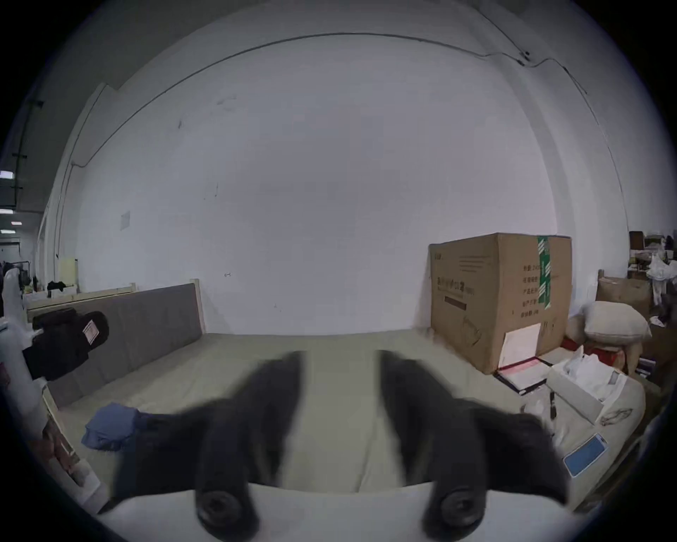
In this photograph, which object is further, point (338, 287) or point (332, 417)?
point (338, 287)

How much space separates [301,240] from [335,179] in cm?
41.7

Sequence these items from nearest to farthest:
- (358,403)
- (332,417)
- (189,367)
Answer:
(332,417) < (358,403) < (189,367)

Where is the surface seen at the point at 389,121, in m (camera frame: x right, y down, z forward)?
(0.337, -0.984, 1.056)

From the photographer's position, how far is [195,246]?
1165 mm

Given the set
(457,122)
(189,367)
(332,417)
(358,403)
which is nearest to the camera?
(332,417)

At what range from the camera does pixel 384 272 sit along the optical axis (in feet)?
3.687

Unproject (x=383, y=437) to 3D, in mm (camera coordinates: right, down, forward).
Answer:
(107, 396, 364)

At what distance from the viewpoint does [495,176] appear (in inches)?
40.22

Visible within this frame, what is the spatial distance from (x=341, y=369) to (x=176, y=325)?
0.975 m

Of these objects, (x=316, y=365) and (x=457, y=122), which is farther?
(x=457, y=122)

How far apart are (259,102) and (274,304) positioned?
1510 millimetres

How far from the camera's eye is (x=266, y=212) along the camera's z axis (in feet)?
3.718

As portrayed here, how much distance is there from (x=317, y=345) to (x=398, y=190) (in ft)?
3.234

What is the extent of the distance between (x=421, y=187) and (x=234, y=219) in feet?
3.871

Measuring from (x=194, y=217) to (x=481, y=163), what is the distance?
6.750ft

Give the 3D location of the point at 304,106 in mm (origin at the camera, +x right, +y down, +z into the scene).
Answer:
(-240, -1154, 1081)

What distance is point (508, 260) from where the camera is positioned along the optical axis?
50.0 cm

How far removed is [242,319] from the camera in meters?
1.172

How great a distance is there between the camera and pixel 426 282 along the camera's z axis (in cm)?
111.6

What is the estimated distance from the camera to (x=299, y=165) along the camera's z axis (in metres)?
1.109

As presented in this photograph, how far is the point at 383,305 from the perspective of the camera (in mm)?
1132

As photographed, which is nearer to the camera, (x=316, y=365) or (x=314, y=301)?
(x=316, y=365)
